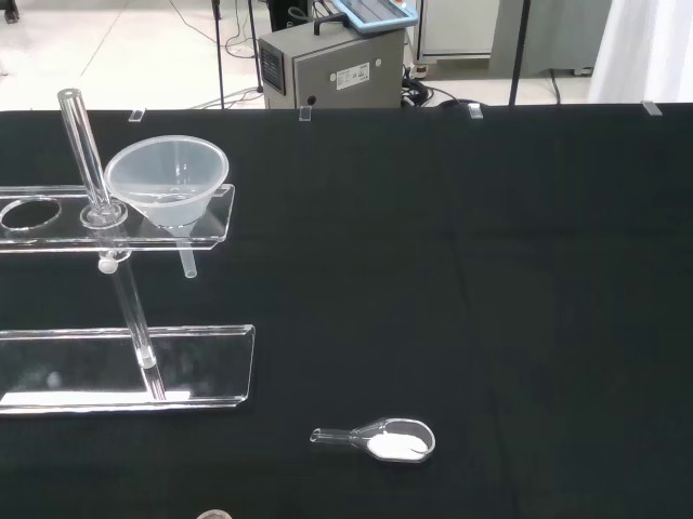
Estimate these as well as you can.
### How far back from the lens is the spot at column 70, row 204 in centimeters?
52.9 centimetres.

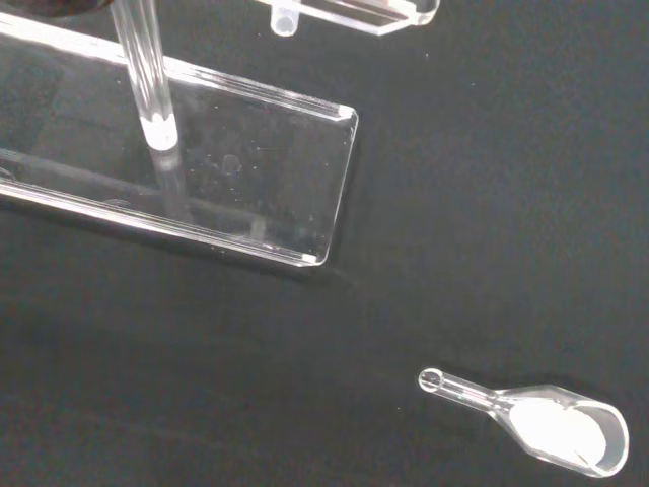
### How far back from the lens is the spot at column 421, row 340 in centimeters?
32.3 centimetres.

